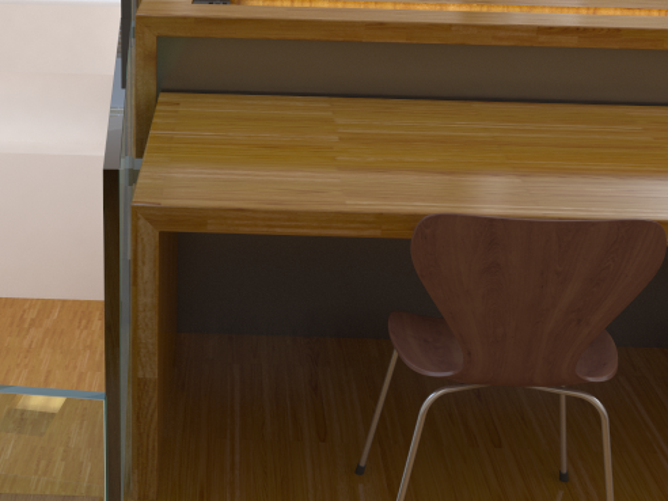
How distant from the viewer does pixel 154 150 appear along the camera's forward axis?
2.36 m

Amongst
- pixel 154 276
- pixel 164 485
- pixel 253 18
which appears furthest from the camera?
pixel 253 18

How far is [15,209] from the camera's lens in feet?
43.3

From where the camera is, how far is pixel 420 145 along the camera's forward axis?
2479 millimetres

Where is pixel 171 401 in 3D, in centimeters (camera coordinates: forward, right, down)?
(265, -36, 33)

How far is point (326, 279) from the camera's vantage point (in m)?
2.94

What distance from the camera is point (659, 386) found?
288cm

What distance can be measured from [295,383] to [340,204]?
75 centimetres

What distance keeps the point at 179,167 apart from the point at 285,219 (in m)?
0.29

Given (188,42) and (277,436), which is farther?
(188,42)

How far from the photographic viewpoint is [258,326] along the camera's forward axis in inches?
117

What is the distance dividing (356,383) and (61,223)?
11.0 meters

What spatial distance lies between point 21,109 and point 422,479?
37.9 feet

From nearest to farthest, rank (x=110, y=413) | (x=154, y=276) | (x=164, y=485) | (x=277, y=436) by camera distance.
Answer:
1. (x=110, y=413)
2. (x=154, y=276)
3. (x=164, y=485)
4. (x=277, y=436)

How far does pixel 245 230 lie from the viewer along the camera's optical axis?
2.10 m

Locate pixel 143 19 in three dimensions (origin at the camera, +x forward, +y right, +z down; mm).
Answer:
(2708, -434, -527)

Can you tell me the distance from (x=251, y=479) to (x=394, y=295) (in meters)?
0.74

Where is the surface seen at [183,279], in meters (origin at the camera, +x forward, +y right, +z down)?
(2.91, -0.37, 0.07)

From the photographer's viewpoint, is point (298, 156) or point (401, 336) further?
point (298, 156)

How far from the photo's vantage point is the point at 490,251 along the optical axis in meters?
1.88

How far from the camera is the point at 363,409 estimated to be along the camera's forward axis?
2.68 metres

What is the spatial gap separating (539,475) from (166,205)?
97 centimetres
